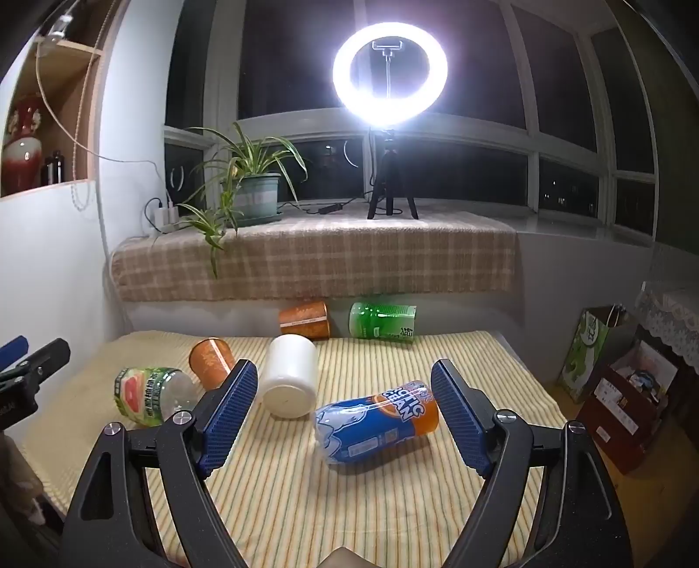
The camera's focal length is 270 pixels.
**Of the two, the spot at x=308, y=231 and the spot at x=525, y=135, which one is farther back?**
spot at x=525, y=135

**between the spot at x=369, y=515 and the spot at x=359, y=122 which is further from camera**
spot at x=359, y=122

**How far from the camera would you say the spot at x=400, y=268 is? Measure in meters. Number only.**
0.482

